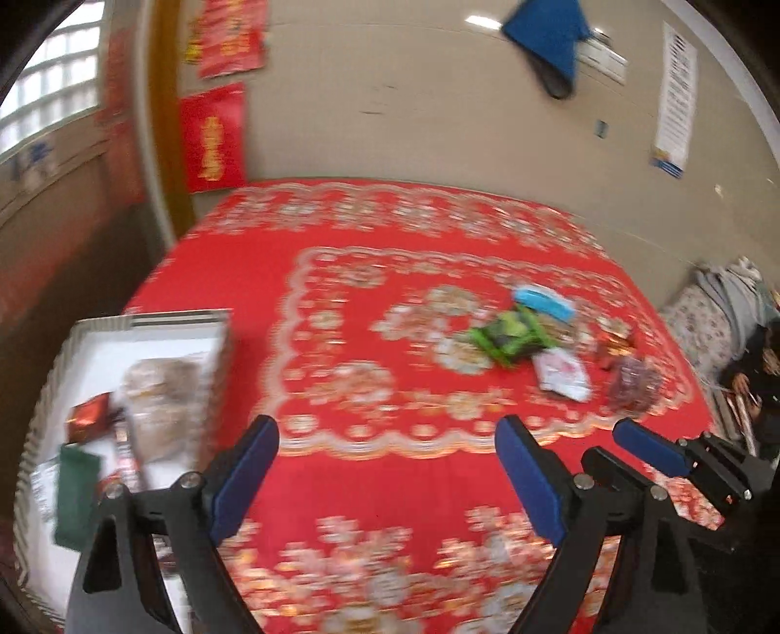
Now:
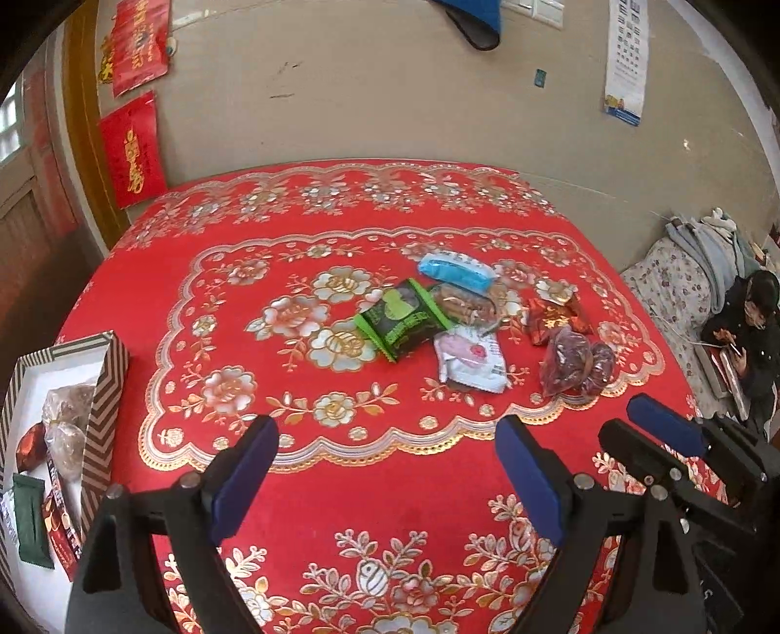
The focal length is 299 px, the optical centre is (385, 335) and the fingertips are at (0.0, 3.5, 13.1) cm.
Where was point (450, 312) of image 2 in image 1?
[549, 335]
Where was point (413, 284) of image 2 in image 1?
[520, 308]
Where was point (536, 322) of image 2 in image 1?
[603, 350]
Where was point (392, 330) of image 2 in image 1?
[507, 344]
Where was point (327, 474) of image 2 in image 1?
[461, 461]
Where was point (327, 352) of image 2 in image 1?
[452, 357]
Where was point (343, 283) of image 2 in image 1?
[454, 300]
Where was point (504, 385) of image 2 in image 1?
[587, 396]
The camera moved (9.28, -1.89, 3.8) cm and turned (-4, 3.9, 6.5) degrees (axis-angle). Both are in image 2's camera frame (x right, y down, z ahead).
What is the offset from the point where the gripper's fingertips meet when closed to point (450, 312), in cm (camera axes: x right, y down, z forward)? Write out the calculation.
In image 1: (549, 335)
Lens distortion: too large to triangulate
Depth: about 24.6 cm
Right of the camera: about 5.5 cm
Down from the camera: about -1.9 cm
Offset = (right, down, depth) - fingertips = (5.5, -1.9, 24.6) - (0.0, 3.5, 13.1) = (5.5, -5.4, 11.5) cm
Between the fingers? no
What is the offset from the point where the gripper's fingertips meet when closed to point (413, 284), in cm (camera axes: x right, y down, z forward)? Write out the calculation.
In image 1: (520, 308)
Lens distortion: too large to triangulate
Depth: about 25.7 cm
Right of the camera = (x - centre x) * depth / focal length = (413 - 385) * 25.7 / 299 = 2.4 cm
Down from the camera = (y - centre y) * depth / focal length = (284 - 335) * 25.7 / 299 = -4.4 cm
Offset = (right, down, depth) - fingertips = (2.4, -4.4, 25.7) - (0.0, 3.5, 13.1) = (2.4, -7.9, 12.6) cm
Between the fingers? no
